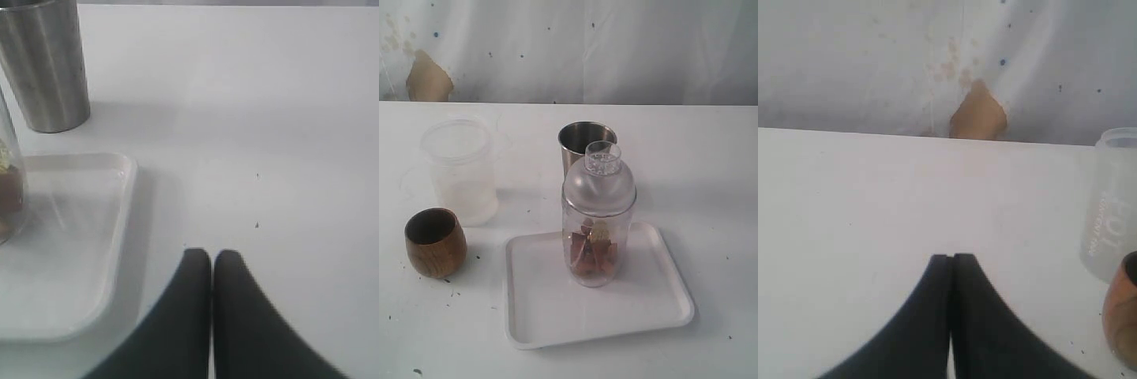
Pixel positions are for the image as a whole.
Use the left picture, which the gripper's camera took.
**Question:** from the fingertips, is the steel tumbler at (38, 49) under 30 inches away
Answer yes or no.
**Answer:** yes

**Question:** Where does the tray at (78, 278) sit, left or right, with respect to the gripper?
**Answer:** Left, that's it.

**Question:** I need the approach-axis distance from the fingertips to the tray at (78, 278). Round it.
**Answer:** Close to 18 centimetres.

